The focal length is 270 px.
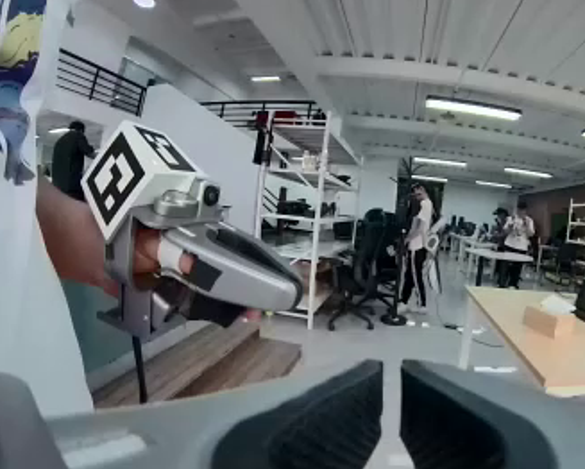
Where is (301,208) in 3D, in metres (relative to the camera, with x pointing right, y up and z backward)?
(0.077, 0.240, -2.555)

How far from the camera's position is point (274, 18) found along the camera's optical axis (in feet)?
6.666

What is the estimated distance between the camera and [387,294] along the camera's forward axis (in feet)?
10.025

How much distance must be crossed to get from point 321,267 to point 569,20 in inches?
127.81

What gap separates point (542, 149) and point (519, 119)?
1.159 meters

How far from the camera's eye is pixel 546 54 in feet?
4.789

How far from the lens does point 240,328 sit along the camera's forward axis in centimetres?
203.8

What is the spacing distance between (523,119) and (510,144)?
819mm

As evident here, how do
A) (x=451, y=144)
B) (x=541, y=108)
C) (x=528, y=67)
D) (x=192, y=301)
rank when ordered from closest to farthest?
(x=192, y=301) < (x=528, y=67) < (x=541, y=108) < (x=451, y=144)

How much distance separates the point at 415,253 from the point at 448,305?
1.123m

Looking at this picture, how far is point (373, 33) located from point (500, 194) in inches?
195.56

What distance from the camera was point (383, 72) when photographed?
102.20 inches

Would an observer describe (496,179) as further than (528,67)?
Yes

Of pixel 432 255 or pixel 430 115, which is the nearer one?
pixel 432 255

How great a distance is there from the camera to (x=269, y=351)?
1909mm

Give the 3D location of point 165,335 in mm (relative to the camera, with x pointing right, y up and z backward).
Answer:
(-863, -648, -1793)

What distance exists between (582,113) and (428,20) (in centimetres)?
234.9

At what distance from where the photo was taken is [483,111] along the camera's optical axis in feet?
7.914

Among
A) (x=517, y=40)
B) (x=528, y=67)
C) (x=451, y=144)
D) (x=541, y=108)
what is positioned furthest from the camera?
(x=451, y=144)

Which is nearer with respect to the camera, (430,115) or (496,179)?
(430,115)

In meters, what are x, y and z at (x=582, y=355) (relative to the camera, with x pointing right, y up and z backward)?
(0.841, -0.404, -0.466)

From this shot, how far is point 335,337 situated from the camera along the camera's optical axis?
232.0 centimetres

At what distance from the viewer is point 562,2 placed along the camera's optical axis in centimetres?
87.7
